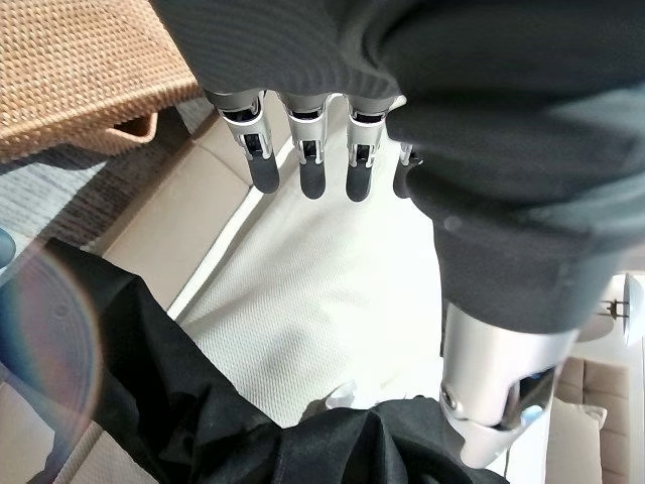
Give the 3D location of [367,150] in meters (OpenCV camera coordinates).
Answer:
(0.017, -0.054, 0.156)

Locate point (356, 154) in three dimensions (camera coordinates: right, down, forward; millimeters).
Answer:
(11, -54, 160)

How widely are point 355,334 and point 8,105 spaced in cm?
42.8

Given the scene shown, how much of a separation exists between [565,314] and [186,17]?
9.5cm

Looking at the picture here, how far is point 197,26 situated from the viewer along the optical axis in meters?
0.069

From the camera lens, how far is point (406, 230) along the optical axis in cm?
39.4

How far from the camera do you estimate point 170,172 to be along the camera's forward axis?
40.1 cm

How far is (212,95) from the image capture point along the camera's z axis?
0.353 feet

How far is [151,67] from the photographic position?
428mm

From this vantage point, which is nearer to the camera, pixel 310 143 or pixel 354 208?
pixel 310 143

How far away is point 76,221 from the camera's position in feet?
1.591

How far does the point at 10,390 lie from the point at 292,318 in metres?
0.258

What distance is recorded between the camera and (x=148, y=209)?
0.375 meters

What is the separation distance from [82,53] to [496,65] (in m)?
0.510

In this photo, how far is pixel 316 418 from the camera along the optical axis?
236mm

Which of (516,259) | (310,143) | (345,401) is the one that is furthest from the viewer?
(345,401)

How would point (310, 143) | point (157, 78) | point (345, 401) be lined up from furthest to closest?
1. point (157, 78)
2. point (345, 401)
3. point (310, 143)

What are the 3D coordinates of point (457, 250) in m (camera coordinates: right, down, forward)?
(0.024, -0.002, 0.063)

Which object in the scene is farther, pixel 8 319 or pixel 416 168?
pixel 8 319

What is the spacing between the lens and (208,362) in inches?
11.12

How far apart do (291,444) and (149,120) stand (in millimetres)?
455

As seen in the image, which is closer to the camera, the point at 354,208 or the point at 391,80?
the point at 391,80

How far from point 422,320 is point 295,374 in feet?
0.579
